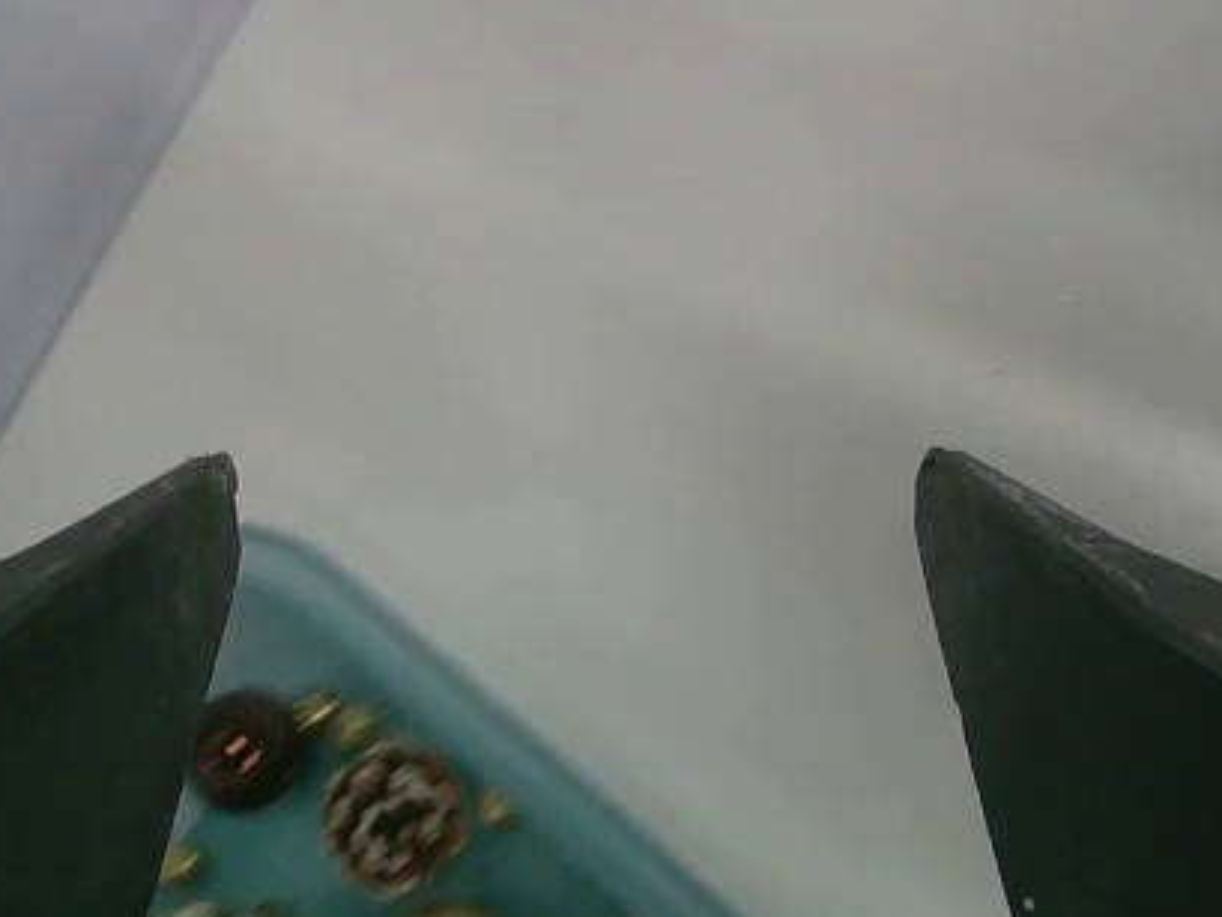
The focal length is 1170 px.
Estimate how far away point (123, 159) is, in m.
0.488
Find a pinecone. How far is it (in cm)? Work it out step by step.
Pixel: (395, 802)
Endpoints: (336, 856), (455, 777)
Size in pixels = sqrt((455 - 336)**2 + (856 - 777)**2) = 143 px
True size ~ 3.8 cm
Depth = focal length * true size / size in pixels = 1170 * 3.8 / 143 = 31.1 cm
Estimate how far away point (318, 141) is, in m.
0.449
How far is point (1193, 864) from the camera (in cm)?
8.2
